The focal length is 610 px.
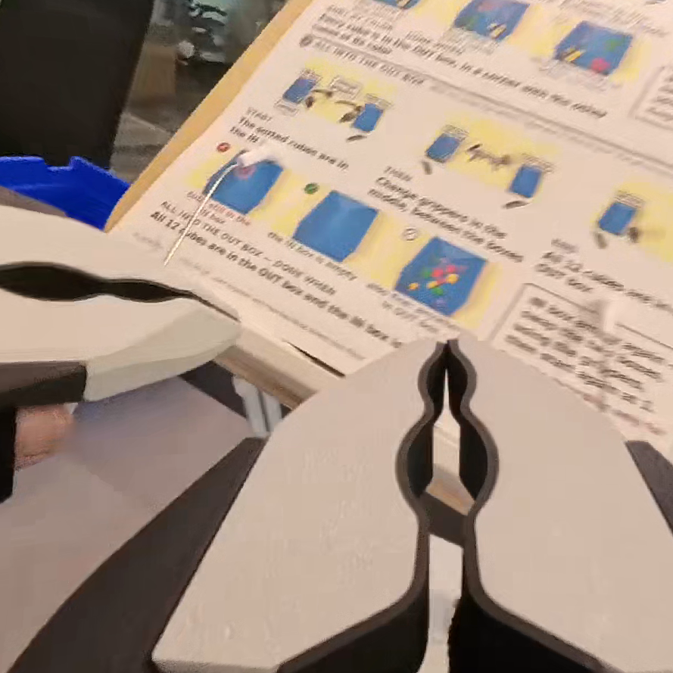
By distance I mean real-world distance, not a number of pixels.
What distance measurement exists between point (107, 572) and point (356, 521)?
0.099 feet

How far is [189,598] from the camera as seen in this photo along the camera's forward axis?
73mm

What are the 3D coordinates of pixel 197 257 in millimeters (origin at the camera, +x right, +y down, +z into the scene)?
(-59, -34, 301)

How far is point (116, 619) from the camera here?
71mm

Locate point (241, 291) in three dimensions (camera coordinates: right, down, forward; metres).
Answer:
(-0.038, -0.018, 0.284)

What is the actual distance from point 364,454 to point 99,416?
42.4 centimetres

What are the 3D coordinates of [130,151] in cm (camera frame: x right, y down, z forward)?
(-106.5, -98.1, 370.1)

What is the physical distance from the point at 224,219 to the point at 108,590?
0.816 ft

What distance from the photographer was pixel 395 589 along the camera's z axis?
0.070m

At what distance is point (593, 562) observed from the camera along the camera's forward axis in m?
0.069

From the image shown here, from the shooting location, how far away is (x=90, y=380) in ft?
0.577

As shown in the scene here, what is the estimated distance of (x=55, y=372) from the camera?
0.168m

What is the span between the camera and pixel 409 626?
6.8cm

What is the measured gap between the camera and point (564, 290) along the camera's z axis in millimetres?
241

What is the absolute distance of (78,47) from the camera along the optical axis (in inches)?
49.99
